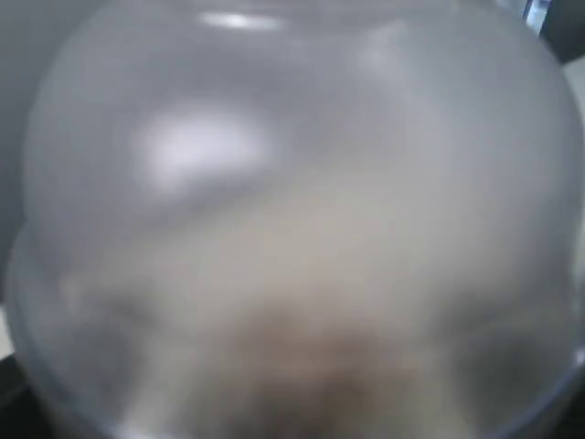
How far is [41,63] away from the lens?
715mm
